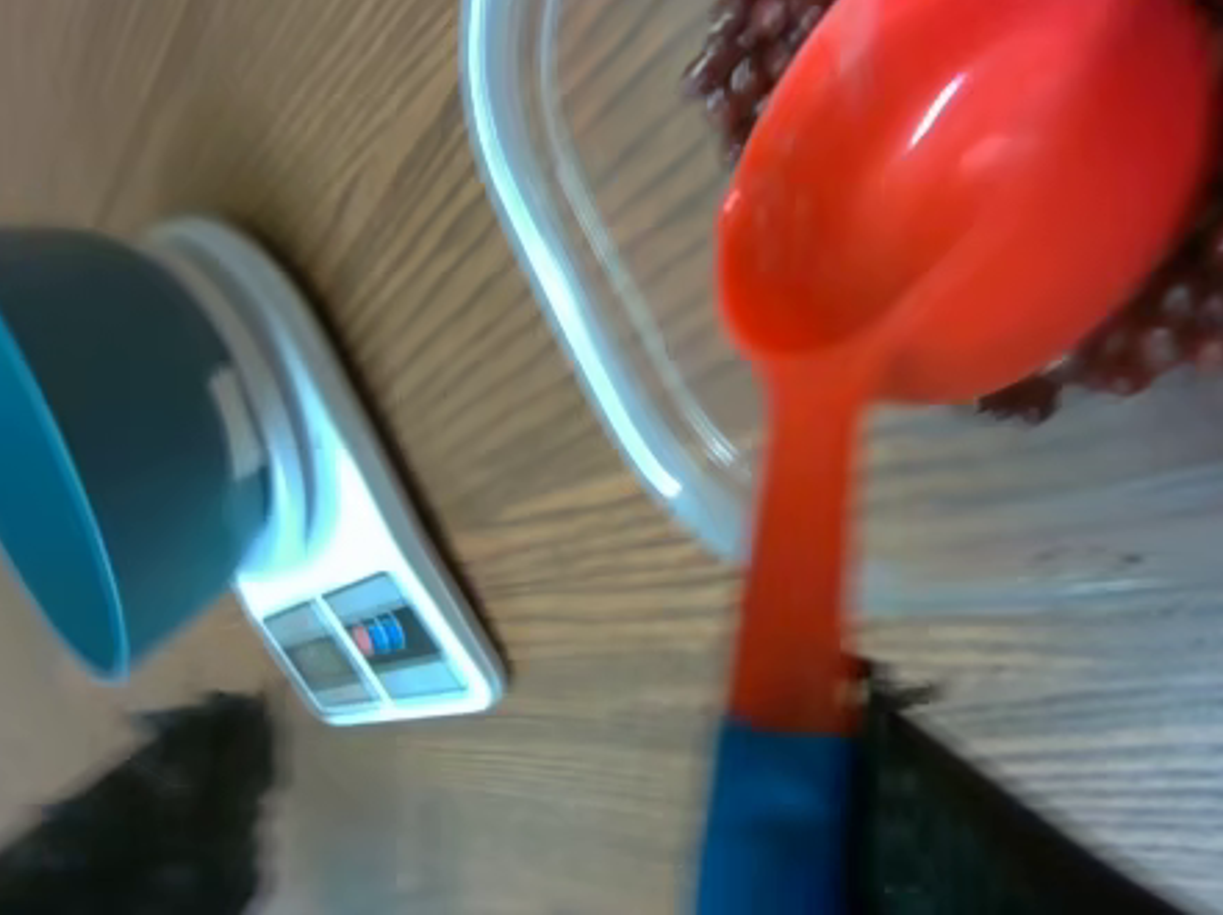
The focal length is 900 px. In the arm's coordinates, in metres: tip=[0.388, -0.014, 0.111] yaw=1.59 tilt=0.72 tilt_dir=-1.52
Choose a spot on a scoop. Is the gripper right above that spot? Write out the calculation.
Scoop: pixel (977, 153)
Spot straight below the gripper: (974, 391)
Offset right in the picture ≈ 0.011 m
Offset up in the picture ≈ 0.054 m
Picture right, in the arm's axes = (cos(yaw), sin(yaw)) = (cos(1.59), sin(1.59)) = (-0.019, 1.000)
Picture up, in the arm's axes = (-sin(yaw), cos(yaw)) = (-1.000, -0.019)
Move = offset right × picture right + offset up × picture up = 0.011 × (-0.019, 1.000) + 0.054 × (-1.000, -0.019) = (-0.054, 0.010) m
Target = tip + move = (0.388, -0.014) + (-0.054, 0.010) = (0.334, -0.004) m
Length of the move = √((-0.054)² + 0.010²) = 0.055 m
Lined up (within 0.02 m)? 0.055 ≥ 0.02, so no
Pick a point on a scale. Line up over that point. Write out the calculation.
Scale: pixel (356, 605)
Spot straight below the gripper: (974, 391)
Offset right in the picture ≈ -0.199 m
Offset up in the picture ≈ -0.144 m
Picture right, in the arm's axes = (cos(yaw), sin(yaw)) = (cos(1.59), sin(1.59)) = (-0.019, 1.000)
Picture up, in the arm's axes = (-sin(yaw), cos(yaw)) = (-1.000, -0.019)
Move = offset right × picture right + offset up × picture up = -0.199 × (-0.019, 1.000) + (-0.144) × (-1.000, -0.019) = (0.148, -0.196) m
Target = tip + move = (0.388, -0.014) + (0.148, -0.196) = (0.536, -0.210) m
Length of the move = √(0.148² + (-0.196)²) = 0.246 m
Already lined up (within 0.02 m)? 0.246 ≥ 0.02, so no
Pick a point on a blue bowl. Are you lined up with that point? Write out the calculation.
Blue bowl: pixel (65, 347)
Spot straight below the gripper: (974, 391)
Offset right in the picture ≈ -0.216 m
Offset up in the picture ≈ -0.021 m, ignoring height (the point only appears above the landing spot because of the viewpoint)
Picture right, in the arm's axes = (cos(yaw), sin(yaw)) = (cos(1.59), sin(1.59)) = (-0.019, 1.000)
Picture up, in the arm's axes = (-sin(yaw), cos(yaw)) = (-1.000, -0.019)
Move = offset right × picture right + offset up × picture up = -0.216 × (-0.019, 1.000) + (-0.021) × (-1.000, -0.019) = (0.025, -0.216) m
Target = tip + move = (0.388, -0.014) + (0.025, -0.216) = (0.413, -0.230) m
Length of the move = √(0.025² + (-0.216)²) = 0.217 m
Lined up (within 0.02 m)? 0.217 ≥ 0.02, so no
